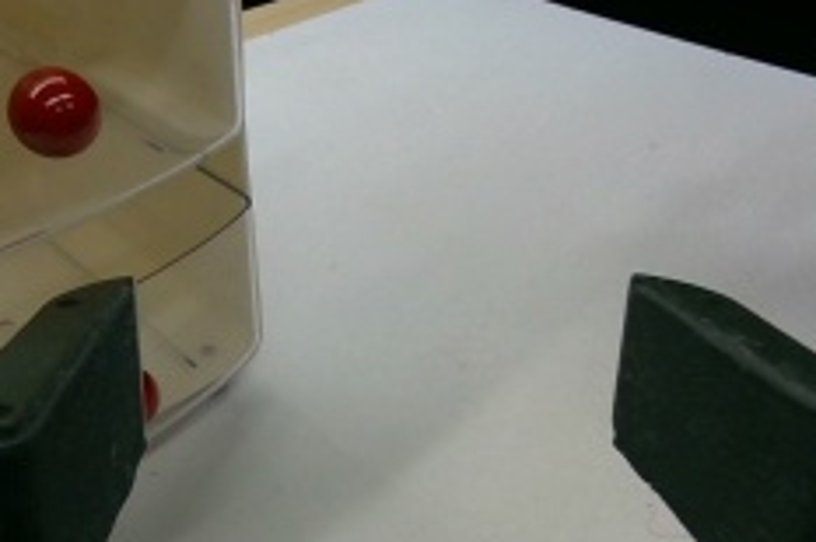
[request] Depth estimate for the red knob @ (54, 110), please. Roughly is fine.
[reply] around 6 inches
